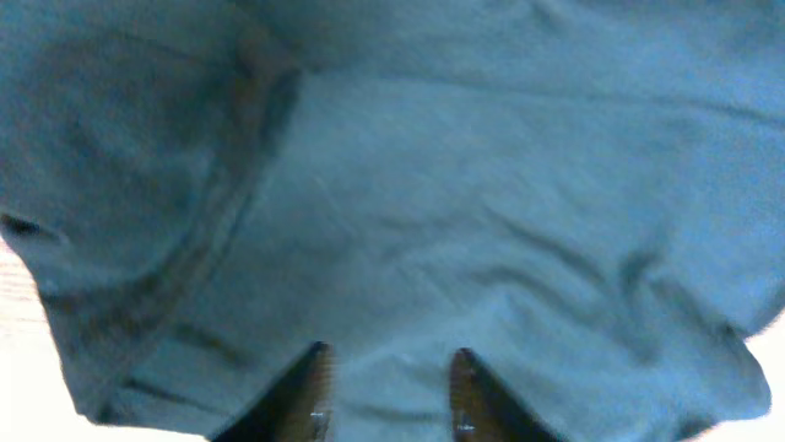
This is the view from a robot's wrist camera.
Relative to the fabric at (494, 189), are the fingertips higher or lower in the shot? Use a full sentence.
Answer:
The fingertips are lower in the shot.
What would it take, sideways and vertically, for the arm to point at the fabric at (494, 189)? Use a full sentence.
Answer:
Relative to where the gripper currently aims, the fabric lies 0.045 m right and 0.008 m up.
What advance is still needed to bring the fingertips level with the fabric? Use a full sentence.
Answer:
Moving straight along its axis, the tool tip reaches the level of the fabric after 0.094 m.
